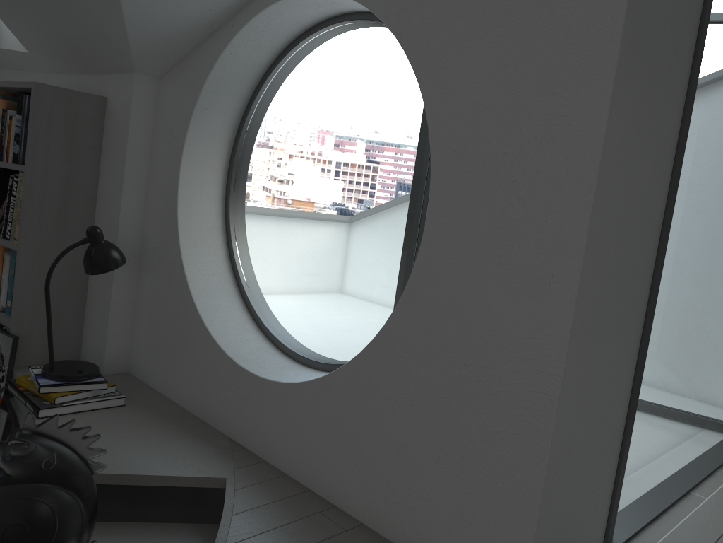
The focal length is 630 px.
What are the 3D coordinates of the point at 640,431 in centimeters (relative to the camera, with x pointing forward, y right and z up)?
(340, 152, -97)

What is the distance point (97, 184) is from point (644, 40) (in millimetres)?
2614

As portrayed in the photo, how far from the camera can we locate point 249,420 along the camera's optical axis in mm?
2480

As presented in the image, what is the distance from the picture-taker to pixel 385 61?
31.2 m

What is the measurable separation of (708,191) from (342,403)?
2469cm

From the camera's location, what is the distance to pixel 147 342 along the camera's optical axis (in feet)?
10.0

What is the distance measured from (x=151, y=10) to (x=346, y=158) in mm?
29353

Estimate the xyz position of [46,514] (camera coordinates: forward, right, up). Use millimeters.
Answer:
(1540, -774, -643)

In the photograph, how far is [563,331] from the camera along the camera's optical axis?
1592 mm

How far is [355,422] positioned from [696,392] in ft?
80.2

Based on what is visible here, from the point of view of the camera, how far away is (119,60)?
9.60 feet

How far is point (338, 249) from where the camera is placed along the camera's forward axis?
22.4 m

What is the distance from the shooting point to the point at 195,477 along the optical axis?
2.20 meters

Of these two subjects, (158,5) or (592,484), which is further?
(158,5)

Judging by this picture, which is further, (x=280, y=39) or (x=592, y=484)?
(x=280, y=39)

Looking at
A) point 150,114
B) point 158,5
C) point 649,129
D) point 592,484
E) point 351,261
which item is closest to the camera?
point 649,129

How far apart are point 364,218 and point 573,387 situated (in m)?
20.8

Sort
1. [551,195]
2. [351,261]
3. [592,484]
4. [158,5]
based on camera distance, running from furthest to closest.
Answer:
[351,261] > [158,5] > [592,484] > [551,195]

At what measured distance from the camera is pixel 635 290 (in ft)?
6.11

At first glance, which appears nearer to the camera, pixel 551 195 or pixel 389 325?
pixel 551 195

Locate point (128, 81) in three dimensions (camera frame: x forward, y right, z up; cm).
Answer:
(300, -111, 82)

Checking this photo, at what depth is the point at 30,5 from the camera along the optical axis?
2.91 m

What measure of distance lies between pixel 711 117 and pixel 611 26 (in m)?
24.9
